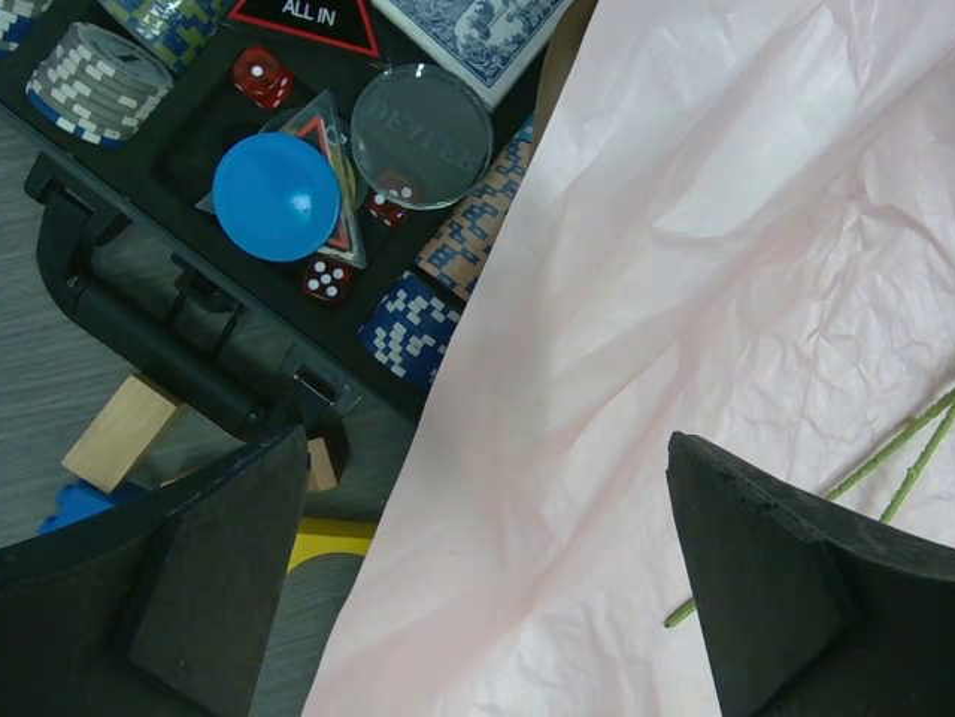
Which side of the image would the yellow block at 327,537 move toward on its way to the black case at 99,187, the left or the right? Left.
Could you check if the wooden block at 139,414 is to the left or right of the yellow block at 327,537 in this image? Left.
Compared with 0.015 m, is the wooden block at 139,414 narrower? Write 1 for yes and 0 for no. 0
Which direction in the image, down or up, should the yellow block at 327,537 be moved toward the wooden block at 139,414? Up.
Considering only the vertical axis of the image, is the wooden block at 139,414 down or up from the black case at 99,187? Down.
